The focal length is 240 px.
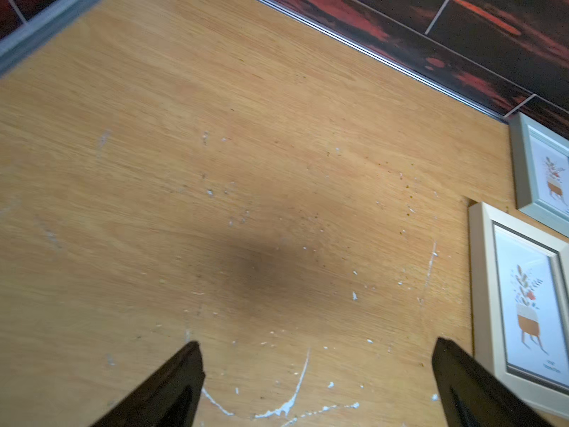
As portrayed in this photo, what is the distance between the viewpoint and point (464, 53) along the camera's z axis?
359mm

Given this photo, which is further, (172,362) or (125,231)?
(125,231)

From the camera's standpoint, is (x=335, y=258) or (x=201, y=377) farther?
(x=335, y=258)

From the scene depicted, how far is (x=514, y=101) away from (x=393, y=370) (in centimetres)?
48.5

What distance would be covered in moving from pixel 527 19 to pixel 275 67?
1.210 feet

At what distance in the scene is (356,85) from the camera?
348 millimetres

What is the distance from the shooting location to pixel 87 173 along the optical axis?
0.23 metres

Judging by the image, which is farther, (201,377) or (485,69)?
(485,69)

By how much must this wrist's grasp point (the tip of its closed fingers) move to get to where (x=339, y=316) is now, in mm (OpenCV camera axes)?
(39, 37, 118)

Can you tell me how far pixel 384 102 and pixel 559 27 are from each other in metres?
0.26

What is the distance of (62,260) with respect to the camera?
0.20 metres

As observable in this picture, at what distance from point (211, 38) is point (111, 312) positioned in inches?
12.23

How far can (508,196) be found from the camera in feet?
1.05

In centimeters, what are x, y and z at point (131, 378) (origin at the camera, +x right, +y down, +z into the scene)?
(-10.2, 10.4, 17.4)

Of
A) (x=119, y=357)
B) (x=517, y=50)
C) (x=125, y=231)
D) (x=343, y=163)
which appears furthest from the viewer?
(x=517, y=50)

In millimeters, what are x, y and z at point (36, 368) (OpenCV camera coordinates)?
(-154, 91, 170)

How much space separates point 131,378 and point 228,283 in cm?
8.2

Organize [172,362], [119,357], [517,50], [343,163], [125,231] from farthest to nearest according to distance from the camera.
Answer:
[517,50], [343,163], [125,231], [119,357], [172,362]

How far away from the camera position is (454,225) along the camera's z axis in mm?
280

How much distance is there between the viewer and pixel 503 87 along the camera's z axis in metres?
0.37

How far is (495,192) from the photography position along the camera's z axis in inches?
12.49

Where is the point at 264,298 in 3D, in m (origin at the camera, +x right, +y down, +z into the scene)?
(-0.016, 0.068, 0.208)

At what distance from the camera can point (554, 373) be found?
0.726 ft

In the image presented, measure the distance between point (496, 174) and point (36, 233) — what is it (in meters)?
0.53

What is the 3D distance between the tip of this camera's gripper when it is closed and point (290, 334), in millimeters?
115

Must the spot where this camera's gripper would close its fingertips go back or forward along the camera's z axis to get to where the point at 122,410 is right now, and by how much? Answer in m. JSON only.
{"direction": "back", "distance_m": 0.025}

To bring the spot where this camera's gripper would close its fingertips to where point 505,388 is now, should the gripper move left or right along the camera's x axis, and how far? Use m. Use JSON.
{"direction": "right", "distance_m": 0.048}
